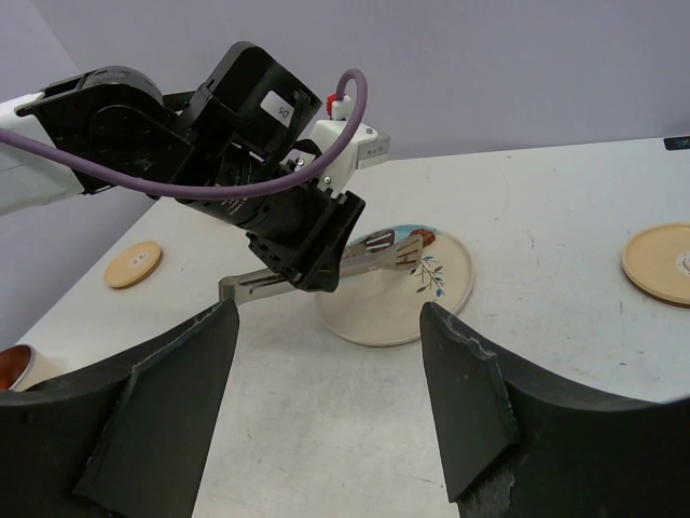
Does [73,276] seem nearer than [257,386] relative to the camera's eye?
No

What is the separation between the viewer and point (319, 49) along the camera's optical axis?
69.2 cm

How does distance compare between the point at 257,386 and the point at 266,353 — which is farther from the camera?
the point at 266,353

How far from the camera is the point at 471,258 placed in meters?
0.530

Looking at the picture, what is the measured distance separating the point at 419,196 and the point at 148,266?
49.9 cm

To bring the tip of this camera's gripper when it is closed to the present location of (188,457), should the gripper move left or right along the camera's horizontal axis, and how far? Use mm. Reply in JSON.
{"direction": "left", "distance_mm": 33}

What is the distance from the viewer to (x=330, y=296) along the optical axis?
566 millimetres

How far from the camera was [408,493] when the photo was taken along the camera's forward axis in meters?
0.365

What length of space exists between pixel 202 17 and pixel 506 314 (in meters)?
0.689

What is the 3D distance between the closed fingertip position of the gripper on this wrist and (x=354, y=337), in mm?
358

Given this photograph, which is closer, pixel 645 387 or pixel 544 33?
pixel 645 387

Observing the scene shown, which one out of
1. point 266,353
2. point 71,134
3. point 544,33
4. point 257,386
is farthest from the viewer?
point 544,33

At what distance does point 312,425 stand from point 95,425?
1.319 ft

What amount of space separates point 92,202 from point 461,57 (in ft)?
2.612

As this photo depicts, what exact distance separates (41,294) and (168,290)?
0.321 meters

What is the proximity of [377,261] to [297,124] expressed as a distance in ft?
0.887

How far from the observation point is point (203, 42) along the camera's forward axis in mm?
752

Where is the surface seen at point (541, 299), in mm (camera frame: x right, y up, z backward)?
(219, -38, -468)

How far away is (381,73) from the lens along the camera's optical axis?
68.8 cm

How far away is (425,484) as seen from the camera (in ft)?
1.202

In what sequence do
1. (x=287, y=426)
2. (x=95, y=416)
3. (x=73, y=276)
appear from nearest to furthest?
(x=95, y=416)
(x=287, y=426)
(x=73, y=276)

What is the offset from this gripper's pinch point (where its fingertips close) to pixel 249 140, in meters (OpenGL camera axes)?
(-0.060, 0.103, -0.142)

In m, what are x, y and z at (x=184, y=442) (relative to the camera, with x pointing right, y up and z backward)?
(-0.040, -0.044, -0.103)

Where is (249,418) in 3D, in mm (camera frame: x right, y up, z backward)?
(-108, -172, -474)

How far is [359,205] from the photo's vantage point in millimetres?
380

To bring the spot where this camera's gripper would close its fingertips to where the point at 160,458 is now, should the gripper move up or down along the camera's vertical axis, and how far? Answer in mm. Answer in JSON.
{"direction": "down", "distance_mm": 25}

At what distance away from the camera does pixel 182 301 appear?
2.206 feet
